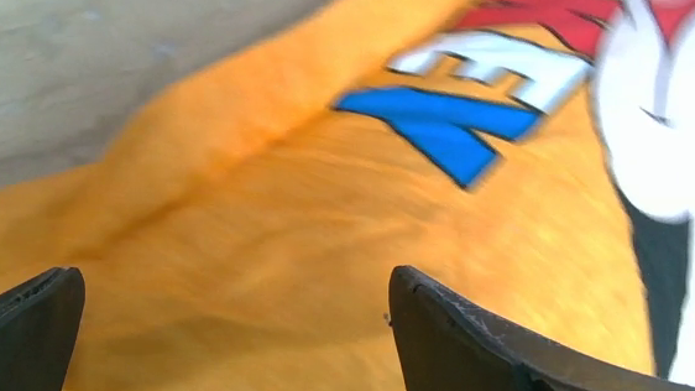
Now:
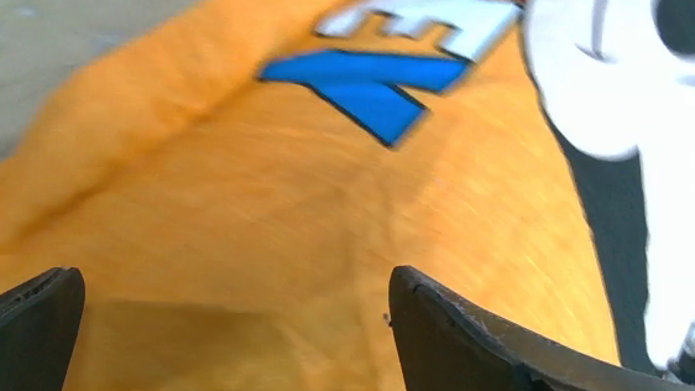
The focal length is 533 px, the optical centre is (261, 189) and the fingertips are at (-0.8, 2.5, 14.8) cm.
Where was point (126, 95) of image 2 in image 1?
[214, 114]
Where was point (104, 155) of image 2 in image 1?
[190, 169]
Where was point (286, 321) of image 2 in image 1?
[364, 349]
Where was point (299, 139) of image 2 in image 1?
[378, 172]
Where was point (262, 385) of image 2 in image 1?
out of view
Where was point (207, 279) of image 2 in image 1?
[288, 297]
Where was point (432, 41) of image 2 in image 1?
[505, 89]
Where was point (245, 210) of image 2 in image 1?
[327, 238]
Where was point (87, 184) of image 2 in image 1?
[173, 197]
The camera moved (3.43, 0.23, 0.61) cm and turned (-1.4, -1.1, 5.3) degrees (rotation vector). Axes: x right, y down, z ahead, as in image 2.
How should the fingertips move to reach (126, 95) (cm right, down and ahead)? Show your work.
Match in image 1: (214, 114)
Lens distortion: small
With the camera's turn undone = (214, 114) rotated by (1.4, 1.1, -5.3) degrees = (217, 105)
Disparity in x = 217 - 126 = 91 px
Pixels from centre = 217 - 261 = -44 px
Depth = (focal length * move right - pixels from centre * move ahead) / disparity = (533 * 3.43 - (-44) * 0.61) / 91 = (1828.19 - (-26.84)) / 91 = 1855.03 / 91 = 20.4 cm
Right of the camera = (x - centre x) * depth / focal length = (126 - 261) * 20.4 / 533 = -5.2 cm
Down from the camera = (y - centre y) * depth / focal length = (95 - 189) * 20.4 / 533 = -3.6 cm
Offset = (right, down, depth) - fingertips = (-5.2, -3.6, 20.4) - (-0.8, 2.5, 14.8) = (-4.4, -6.1, 5.6) cm
Is that point where the fingertips would close? no
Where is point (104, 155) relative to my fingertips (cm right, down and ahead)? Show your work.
Match in image 1: (190, 169)
Lens distortion: small
With the camera's turn undone = (190, 169) rotated by (1.4, 1.1, -5.3) degrees = (198, 162)
Disparity in x = 198 - 104 = 94 px
Pixels from centre = 198 - 261 = -63 px
Depth = (focal length * move right - pixels from centre * move ahead) / disparity = (533 * 3.43 - (-63) * 0.61) / 94 = (1828.19 - (-38.43)) / 94 = 1866.62 / 94 = 19.9 cm
Right of the camera = (x - centre x) * depth / focal length = (104 - 261) * 19.9 / 533 = -5.9 cm
Down from the camera = (y - centre y) * depth / focal length = (155 - 189) * 19.9 / 533 = -1.3 cm
Offset = (right, down, depth) - fingertips = (-5.9, -1.3, 19.9) - (-0.8, 2.5, 14.8) = (-5.1, -3.8, 5.1) cm
Is that point where the fingertips would close? no
